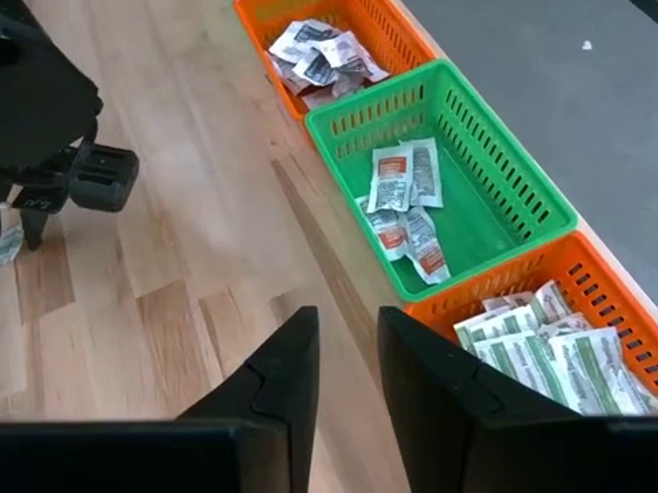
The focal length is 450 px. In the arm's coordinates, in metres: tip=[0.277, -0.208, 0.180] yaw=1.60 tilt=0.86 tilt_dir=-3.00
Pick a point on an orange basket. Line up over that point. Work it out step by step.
Orange basket: pixel (566, 260)
Going straight down, the gripper lands at: (368, 420)
Offset right in the picture ~ 0.121 m
Offset up in the picture ~ 0.080 m
Picture right, in the arm's axes = (cos(yaw), sin(yaw)) = (cos(1.60), sin(1.60)) = (-0.029, 1.000)
Picture up, in the arm's axes = (-sin(yaw), cos(yaw)) = (-1.000, -0.029)
Move = offset right * picture right + offset up * picture up = 0.121 * (-0.029, 1.000) + 0.080 * (-1.000, -0.029) = (-0.084, 0.119) m
Goal = tip + move = (0.277, -0.208) + (-0.084, 0.119) = (0.193, -0.089) m
Length of the move = sqrt((-0.084)**2 + 0.119**2) = 0.146 m
Lined up to begin with (within 0.02 m)? 0.146 >= 0.02, so no
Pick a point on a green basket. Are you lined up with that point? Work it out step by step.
Green basket: pixel (505, 212)
Going straight down, the gripper lands at: (368, 420)
Offset right in the picture ~ 0.102 m
Offset up in the picture ~ 0.130 m
Picture right, in the arm's axes = (cos(yaw), sin(yaw)) = (cos(1.60), sin(1.60)) = (-0.029, 1.000)
Picture up, in the arm's axes = (-sin(yaw), cos(yaw)) = (-1.000, -0.029)
Move = offset right * picture right + offset up * picture up = 0.102 * (-0.029, 1.000) + 0.130 * (-1.000, -0.029) = (-0.133, 0.098) m
Goal = tip + move = (0.277, -0.208) + (-0.133, 0.098) = (0.144, -0.110) m
Length of the move = sqrt((-0.133)**2 + 0.098**2) = 0.165 m
Lined up (within 0.02 m)? 0.165 >= 0.02, so no
